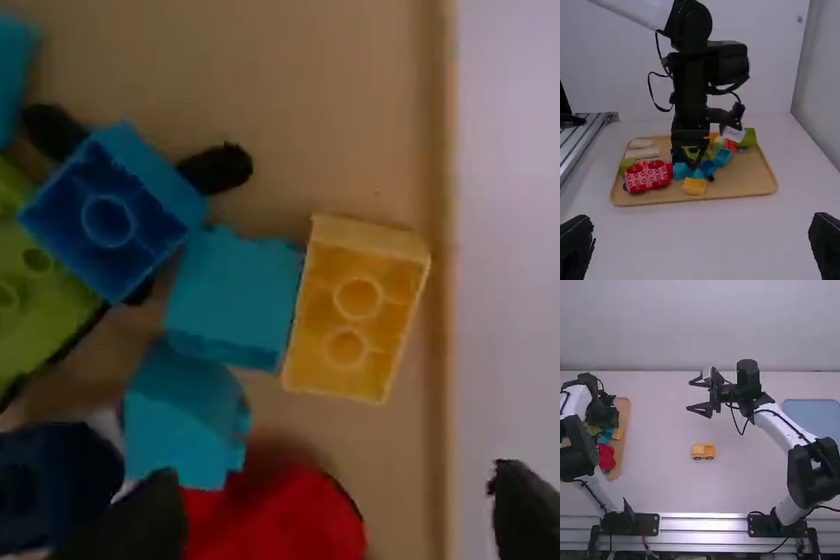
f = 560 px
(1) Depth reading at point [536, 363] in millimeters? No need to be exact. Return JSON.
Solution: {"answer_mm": 180}
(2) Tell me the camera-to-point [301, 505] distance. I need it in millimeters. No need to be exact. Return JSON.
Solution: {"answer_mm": 173}
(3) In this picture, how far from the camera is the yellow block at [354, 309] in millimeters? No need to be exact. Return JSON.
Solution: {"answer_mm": 149}
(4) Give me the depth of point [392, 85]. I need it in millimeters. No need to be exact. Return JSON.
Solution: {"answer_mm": 147}
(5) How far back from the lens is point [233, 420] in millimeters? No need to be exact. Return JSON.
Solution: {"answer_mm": 171}
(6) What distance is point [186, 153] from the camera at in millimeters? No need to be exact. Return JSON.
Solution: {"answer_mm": 160}
